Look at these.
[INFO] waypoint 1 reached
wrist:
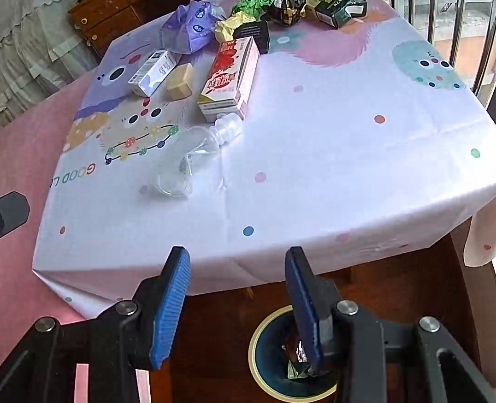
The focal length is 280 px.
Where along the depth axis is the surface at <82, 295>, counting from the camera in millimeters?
388
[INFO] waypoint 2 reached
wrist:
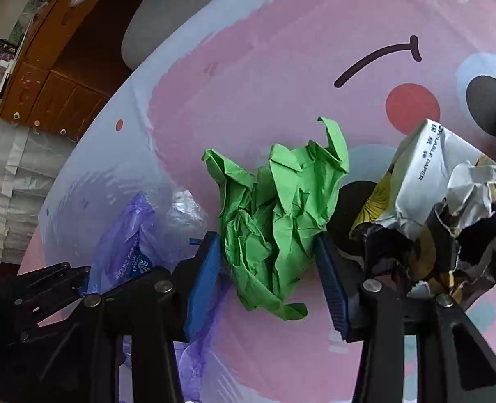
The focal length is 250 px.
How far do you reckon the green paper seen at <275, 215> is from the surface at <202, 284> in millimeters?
47
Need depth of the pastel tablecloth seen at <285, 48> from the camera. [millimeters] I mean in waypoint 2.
199
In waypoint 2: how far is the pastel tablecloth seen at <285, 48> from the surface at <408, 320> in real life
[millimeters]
227
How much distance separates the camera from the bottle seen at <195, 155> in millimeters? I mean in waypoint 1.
345
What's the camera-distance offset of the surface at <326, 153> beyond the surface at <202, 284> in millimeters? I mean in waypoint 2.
23
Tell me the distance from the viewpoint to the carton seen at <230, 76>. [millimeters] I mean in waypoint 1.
347
